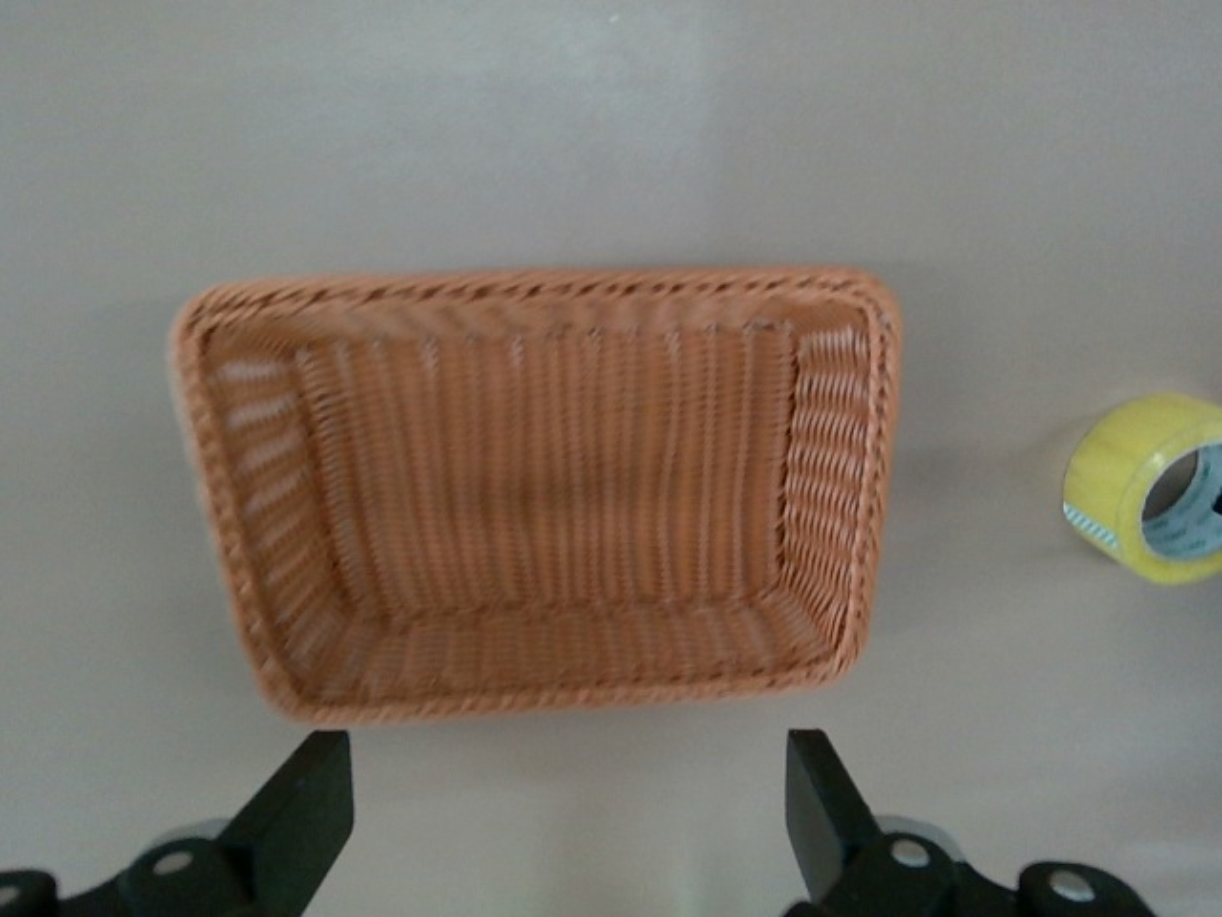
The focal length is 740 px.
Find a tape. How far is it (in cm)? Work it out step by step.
Pixel: (1156, 434)
Edges: (1142, 398), (1142, 575)
Size in pixels = 575 − 398 = 177 px
Actual size ≈ 11.0 cm
Depth = focal length × actual size / size in pixels = 740 × 11.0 / 177 = 46.0 cm
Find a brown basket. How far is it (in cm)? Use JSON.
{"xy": [537, 488], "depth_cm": 43.1}
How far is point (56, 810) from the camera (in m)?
0.483
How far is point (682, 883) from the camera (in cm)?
56.7
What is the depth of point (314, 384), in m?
0.394
